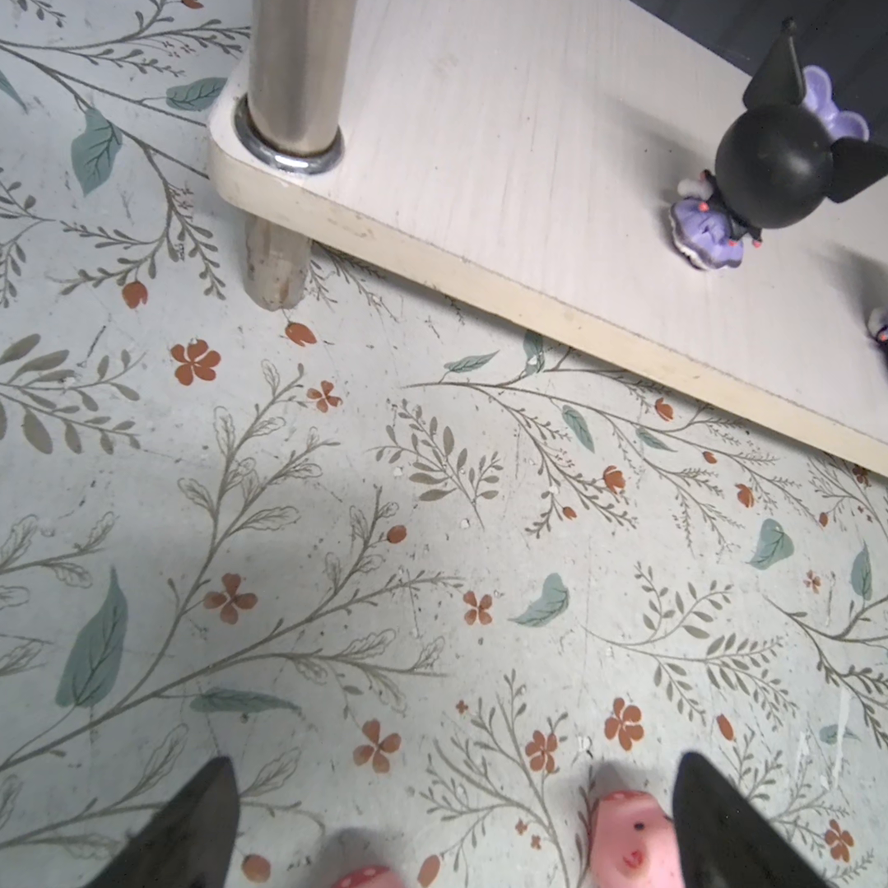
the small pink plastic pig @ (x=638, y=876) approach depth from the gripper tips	3.3cm
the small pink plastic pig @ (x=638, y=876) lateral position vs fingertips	Right by 5.5cm
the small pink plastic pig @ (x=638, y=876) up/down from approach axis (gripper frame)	Down by 8.5cm
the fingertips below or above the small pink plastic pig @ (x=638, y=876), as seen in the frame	Above
